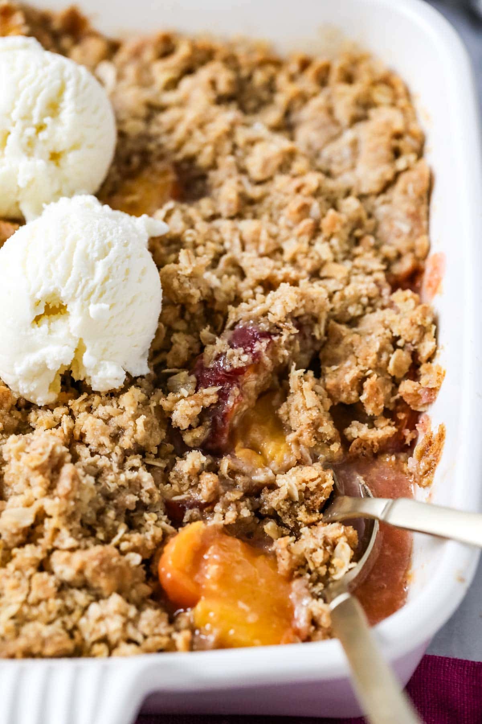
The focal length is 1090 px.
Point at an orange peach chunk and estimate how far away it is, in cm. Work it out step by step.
Position in the image: (228, 589)
Endpoints: (169, 542), (293, 640)
Apparent size = √((293 - 169)² + (640 - 542)²) = 158 px
True size ≈ 4.5 cm
Distance from the camera = focal length × true size / apparent size = 1090 × 4.5 / 158 = 31.0 cm
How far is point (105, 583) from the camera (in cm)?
29.8
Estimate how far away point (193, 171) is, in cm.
40.1
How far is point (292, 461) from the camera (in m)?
0.339
